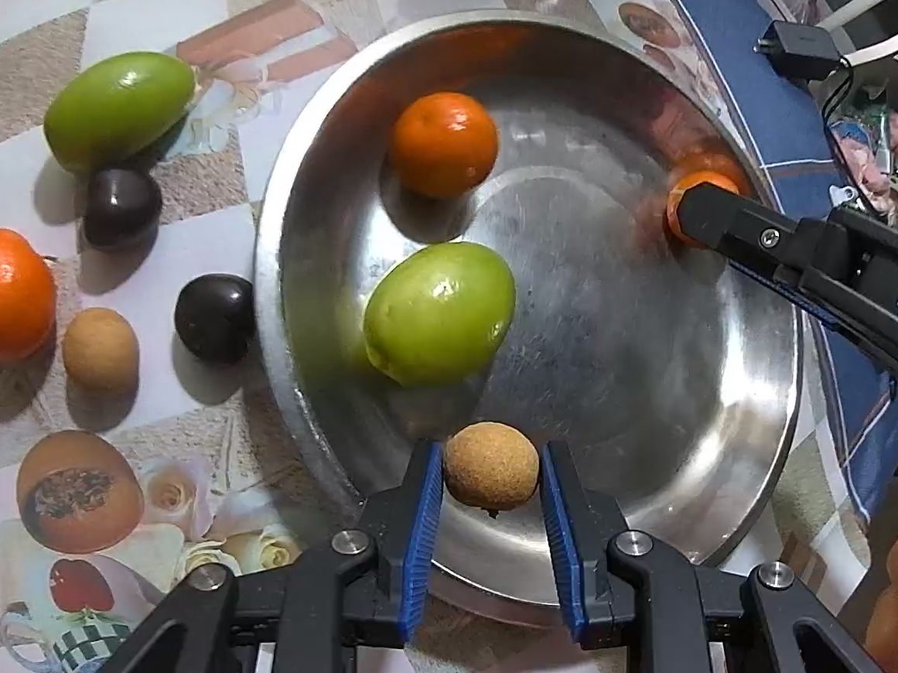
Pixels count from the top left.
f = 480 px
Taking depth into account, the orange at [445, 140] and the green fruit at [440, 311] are 5.6 cm apart.
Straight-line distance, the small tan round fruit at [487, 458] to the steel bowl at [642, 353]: 10.9 cm.
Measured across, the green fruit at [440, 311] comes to 4.3 cm.
